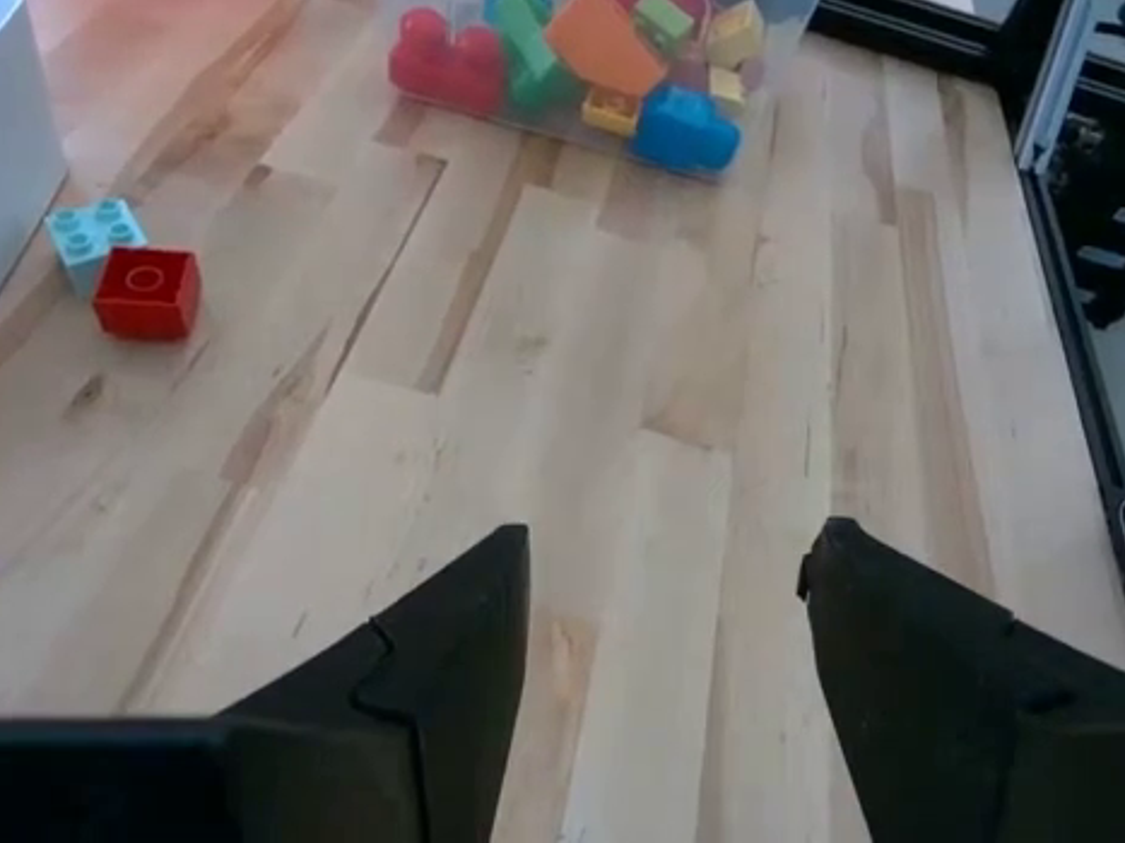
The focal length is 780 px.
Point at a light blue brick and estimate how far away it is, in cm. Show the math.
Location: (95, 230)
Edges: (59, 261), (136, 222)
Size in pixels = sqrt((136 - 59)**2 + (261 - 222)**2) = 86 px
Real size ~ 3.3 cm
Depth = focal length * real size / size in pixels = 780 * 3.3 / 86 = 29.9 cm
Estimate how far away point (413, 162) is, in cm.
42.2
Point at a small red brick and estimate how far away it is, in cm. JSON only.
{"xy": [145, 290], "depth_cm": 31.0}
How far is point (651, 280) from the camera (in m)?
0.405
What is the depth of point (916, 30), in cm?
61.3
